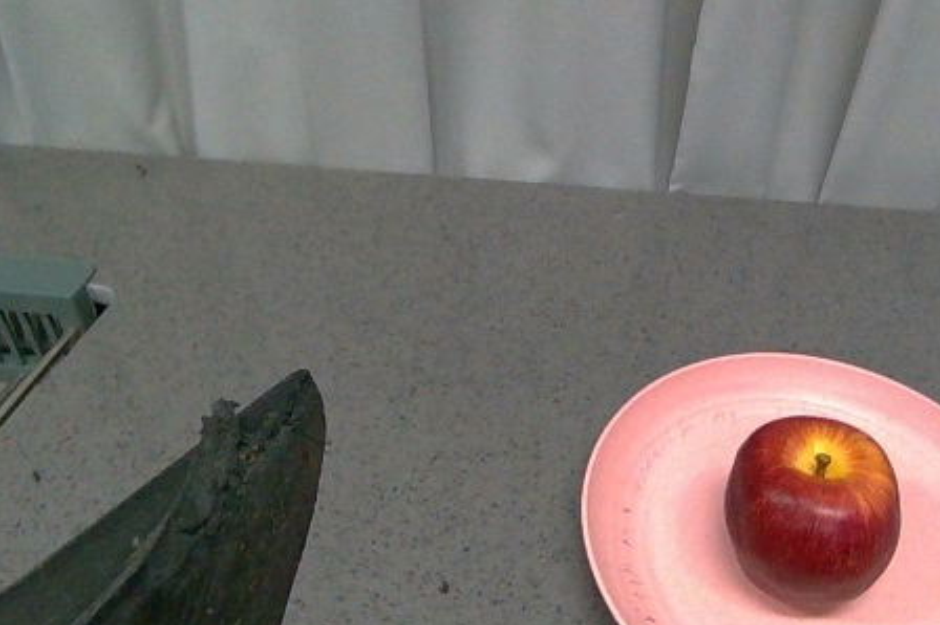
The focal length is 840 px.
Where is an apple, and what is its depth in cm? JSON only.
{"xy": [813, 489], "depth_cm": 35.5}
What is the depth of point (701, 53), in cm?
63.2
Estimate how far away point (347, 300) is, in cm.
56.7
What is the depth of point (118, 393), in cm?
48.6
